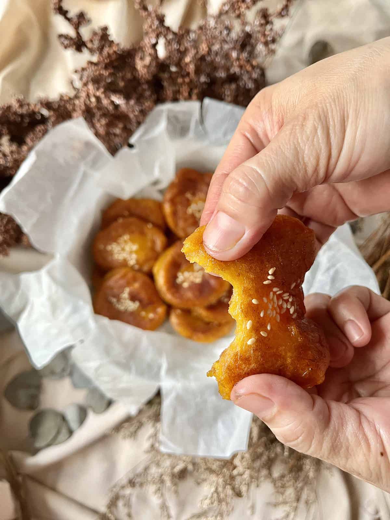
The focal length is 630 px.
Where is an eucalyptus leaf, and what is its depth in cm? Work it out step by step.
Location: (24, 390)
Endpoints: (16, 408), (34, 370)
Apparent span = sqrt((34 - 16)^2 + (408 - 370)^2) = 42 px
True span ≈ 2.8 cm
Distance = focal length * true span / apparent span = 630 * 2.8 / 42 = 42.0 cm
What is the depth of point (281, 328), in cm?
27.7
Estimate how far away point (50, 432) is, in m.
0.42
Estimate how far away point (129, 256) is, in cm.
44.3
